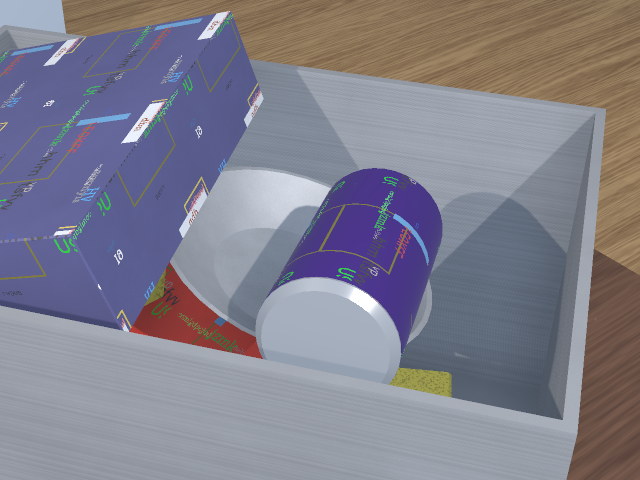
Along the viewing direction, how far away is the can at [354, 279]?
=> 42.6 cm.
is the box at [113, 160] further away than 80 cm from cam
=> Nope.
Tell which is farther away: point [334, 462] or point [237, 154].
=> Point [237, 154].
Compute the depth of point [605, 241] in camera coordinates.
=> 225.2 cm.
